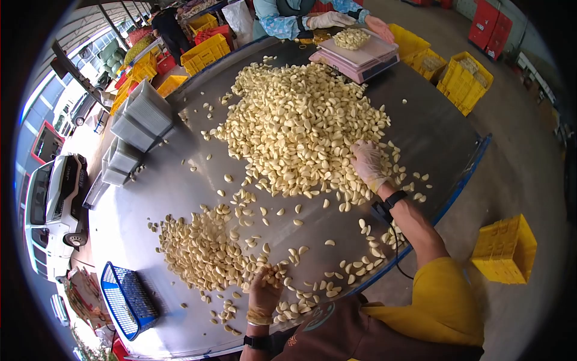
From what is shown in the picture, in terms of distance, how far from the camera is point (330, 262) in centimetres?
48.7

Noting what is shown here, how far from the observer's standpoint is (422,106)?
0.631 m

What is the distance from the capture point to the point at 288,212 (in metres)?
0.559

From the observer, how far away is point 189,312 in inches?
18.47

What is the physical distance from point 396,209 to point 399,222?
0.031m

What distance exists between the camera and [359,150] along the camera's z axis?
494mm

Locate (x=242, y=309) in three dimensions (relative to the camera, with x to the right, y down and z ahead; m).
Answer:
(-0.179, 0.407, 0.467)

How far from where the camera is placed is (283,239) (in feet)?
1.753

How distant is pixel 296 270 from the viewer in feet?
1.625

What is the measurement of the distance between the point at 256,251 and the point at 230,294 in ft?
0.590

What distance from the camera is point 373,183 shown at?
0.442 metres

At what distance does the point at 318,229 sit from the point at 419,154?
0.473 meters

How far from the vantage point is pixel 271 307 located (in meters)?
0.378

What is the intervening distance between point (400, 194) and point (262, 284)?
0.411m

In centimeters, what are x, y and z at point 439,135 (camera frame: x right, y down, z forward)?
(62.6, -20.6, 62.8)

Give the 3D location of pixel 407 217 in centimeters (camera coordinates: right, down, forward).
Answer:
(24.7, 8.1, 36.3)

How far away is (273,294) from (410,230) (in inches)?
14.51
